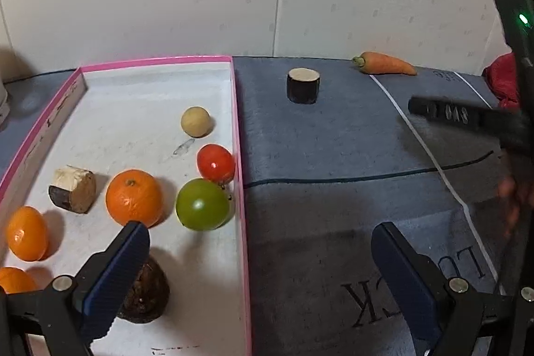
the beige ball width (millimetres): 26
gripper opening for the green round fruit (millimetres): 32
nearer item, the red tomato vs the shallow pink-rimmed white tray: red tomato
the beige ball/the green round fruit closer to camera: green round fruit
